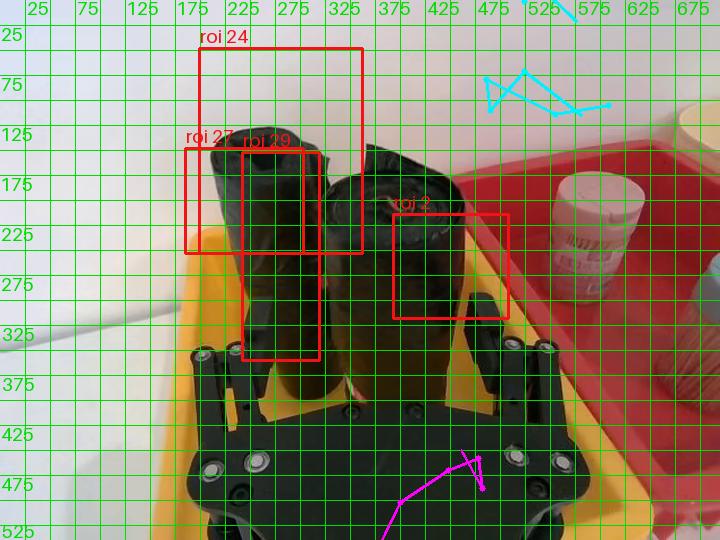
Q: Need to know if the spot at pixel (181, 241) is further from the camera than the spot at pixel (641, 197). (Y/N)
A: Y
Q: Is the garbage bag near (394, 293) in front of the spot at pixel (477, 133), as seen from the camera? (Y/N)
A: Y
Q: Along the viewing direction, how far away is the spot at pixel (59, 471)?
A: about 27 cm
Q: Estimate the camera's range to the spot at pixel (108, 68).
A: about 23 cm
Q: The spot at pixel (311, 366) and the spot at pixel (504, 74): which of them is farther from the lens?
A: the spot at pixel (504, 74)
